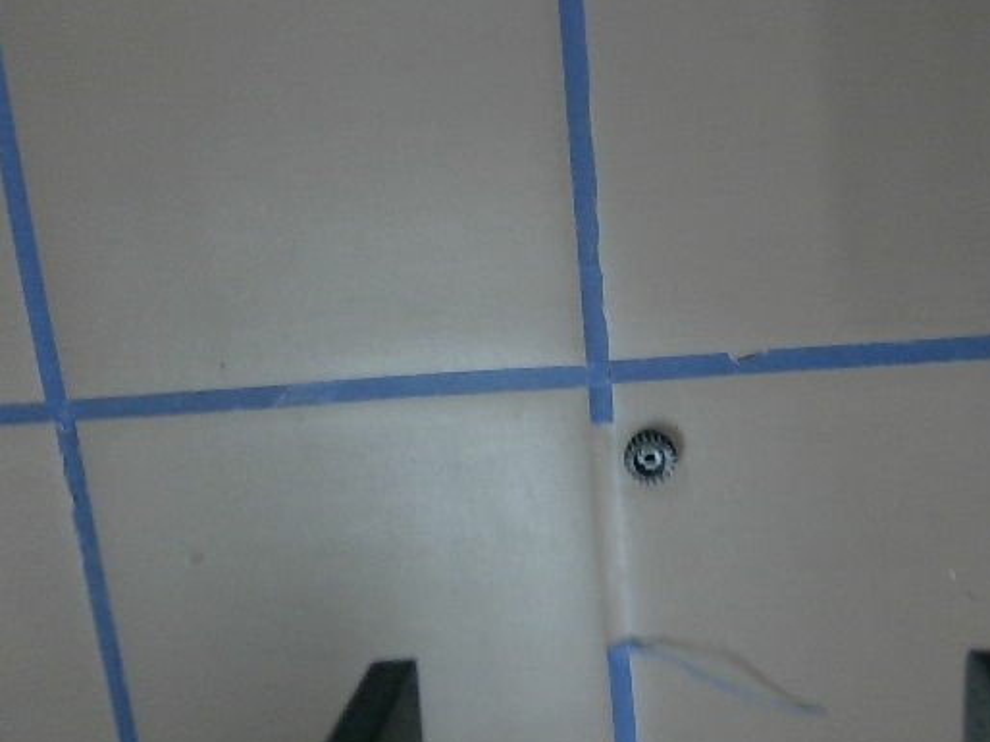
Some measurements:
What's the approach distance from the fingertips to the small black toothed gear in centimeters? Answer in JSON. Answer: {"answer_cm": 21.8}
